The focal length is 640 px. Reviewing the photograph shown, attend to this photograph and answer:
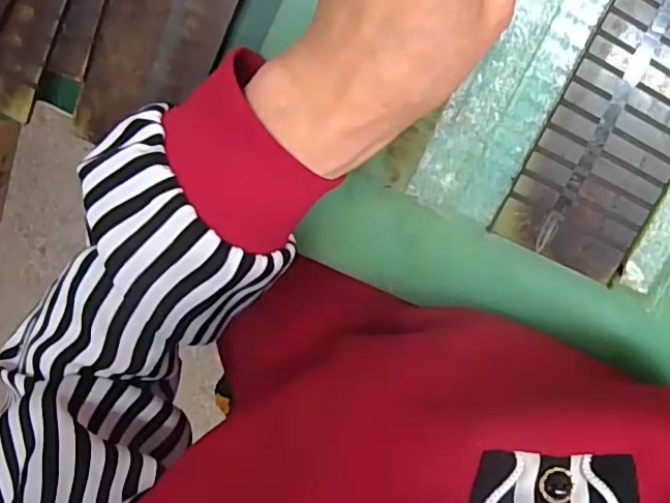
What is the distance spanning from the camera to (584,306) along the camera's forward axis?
0.970ft

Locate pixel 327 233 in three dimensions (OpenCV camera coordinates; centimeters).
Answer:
(-0.4, -0.9, 30.3)

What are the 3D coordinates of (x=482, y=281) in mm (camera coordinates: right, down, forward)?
(70, 14, 299)

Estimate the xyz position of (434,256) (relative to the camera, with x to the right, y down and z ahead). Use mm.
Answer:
(47, 2, 298)

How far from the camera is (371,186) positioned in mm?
291

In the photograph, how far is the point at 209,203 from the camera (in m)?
0.231

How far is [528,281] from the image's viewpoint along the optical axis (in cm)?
29.5

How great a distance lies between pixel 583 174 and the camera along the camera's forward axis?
0.272 metres

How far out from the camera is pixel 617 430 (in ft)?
0.658

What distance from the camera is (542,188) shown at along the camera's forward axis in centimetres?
27.8

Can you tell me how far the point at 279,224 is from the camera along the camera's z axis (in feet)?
0.803

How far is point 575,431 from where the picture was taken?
199 mm
